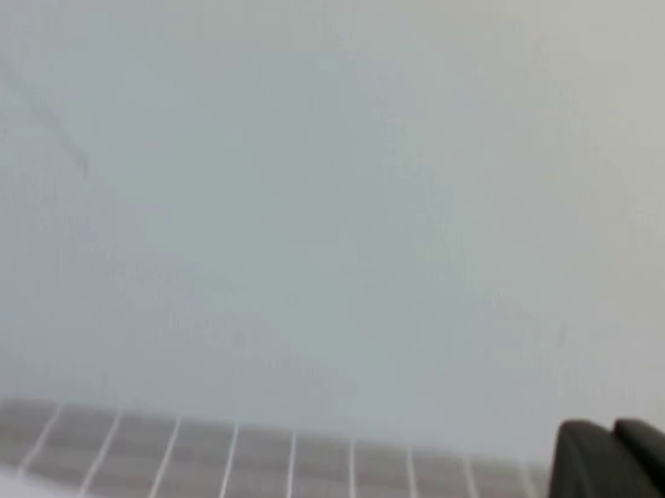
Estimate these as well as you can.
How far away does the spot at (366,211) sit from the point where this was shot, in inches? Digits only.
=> 19
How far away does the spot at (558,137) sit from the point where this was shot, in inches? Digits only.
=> 18
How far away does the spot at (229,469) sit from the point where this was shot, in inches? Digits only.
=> 19
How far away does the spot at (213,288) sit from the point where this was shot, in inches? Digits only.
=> 20
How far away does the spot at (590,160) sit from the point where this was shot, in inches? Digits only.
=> 18
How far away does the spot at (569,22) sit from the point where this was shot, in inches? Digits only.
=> 17
